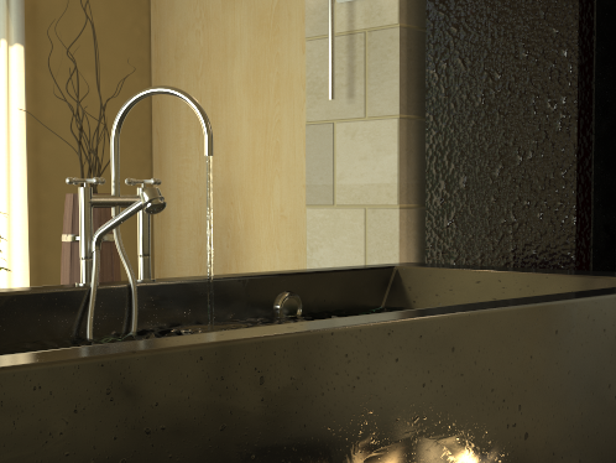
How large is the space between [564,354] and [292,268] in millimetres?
2607

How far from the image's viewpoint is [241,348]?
60.3 inches

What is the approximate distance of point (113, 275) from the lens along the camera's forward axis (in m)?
4.24

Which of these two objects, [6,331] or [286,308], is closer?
[6,331]

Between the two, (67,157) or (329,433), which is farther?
(67,157)

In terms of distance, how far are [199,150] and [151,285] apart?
2.51 meters

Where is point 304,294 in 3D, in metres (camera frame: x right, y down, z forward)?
(-0.01, 0.17, 2.98)

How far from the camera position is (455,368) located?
1.87m

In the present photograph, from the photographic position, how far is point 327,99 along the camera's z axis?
4.03m

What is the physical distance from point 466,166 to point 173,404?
2309mm

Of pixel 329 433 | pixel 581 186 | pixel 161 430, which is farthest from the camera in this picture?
pixel 581 186

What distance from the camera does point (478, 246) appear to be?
358 centimetres

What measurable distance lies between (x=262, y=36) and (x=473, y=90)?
143 cm

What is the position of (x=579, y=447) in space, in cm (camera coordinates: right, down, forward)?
(54, 43, 216)

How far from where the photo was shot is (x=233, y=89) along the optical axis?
4.90 metres

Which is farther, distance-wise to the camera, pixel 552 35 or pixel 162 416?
pixel 552 35

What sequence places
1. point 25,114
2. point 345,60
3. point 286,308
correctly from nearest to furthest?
point 286,308 → point 345,60 → point 25,114

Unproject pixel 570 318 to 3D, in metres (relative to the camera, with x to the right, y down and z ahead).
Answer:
(0.51, 0.17, 2.12)

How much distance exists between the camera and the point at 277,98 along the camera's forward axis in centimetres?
470

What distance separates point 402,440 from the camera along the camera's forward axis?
1.78 m

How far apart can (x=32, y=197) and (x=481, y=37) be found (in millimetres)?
2276

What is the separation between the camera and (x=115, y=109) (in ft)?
17.0

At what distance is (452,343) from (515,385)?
21cm
